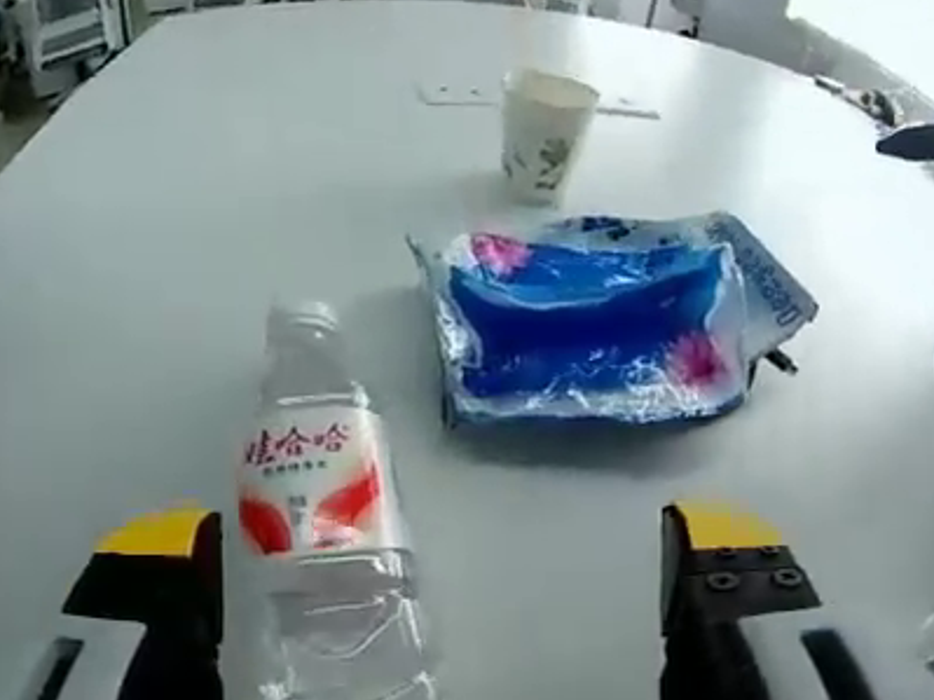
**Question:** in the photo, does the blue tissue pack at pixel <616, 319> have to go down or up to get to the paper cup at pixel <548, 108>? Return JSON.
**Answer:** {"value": "up"}

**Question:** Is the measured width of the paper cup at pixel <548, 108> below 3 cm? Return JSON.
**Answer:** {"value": false}

